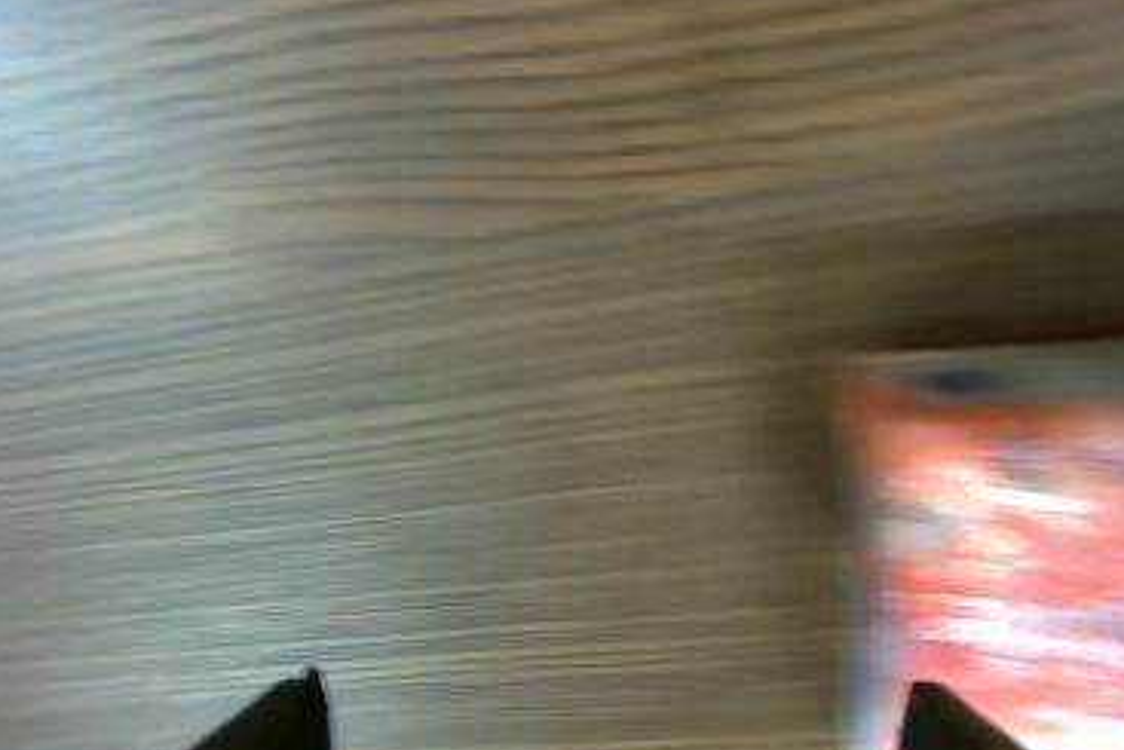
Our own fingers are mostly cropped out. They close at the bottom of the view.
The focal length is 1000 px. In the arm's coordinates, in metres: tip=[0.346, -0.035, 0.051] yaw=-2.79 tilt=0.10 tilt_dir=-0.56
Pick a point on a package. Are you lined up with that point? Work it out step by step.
Package: pixel (1101, 479)
Where the gripper would land: (637, 447)
Gap right in the image ≈ 0.061 m
Gap up in the image ≈ 0.007 m (measured in the arm's xy plane; from this camera angle, the point appears below the landing spot)
Image right, in the arm's axes = (cos(yaw), sin(yaw)) = (cos(-2.79), sin(-2.79)) = (-0.939, -0.344)
Image up, in the arm's axes = (-sin(yaw), cos(yaw)) = (0.344, -0.939)
Move = gap right · image right + gap up · image up = 0.061 · (-0.939, -0.344) + 0.007 · (0.344, -0.939) = (-0.055, -0.028) m
Goal = tip + move = (0.346, -0.035) + (-0.055, -0.028) = (0.291, -0.063) m
Length of the move = √((-0.055)² + (-0.028)²) = 0.062 m
Lined up (within 0.02 m)? 0.062 ≥ 0.02, so no
